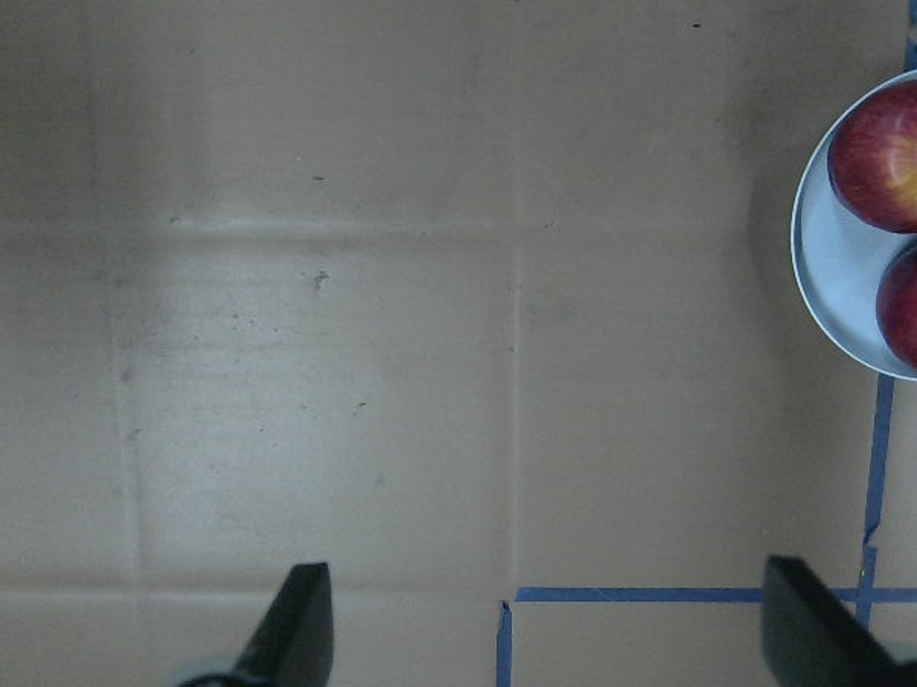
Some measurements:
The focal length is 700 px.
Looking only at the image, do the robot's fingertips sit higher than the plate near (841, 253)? no
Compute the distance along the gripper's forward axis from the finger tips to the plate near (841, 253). 265 millimetres
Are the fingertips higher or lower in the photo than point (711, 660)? higher
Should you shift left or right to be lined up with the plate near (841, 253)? right
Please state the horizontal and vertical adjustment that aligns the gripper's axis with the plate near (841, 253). right 195 millimetres and up 74 millimetres
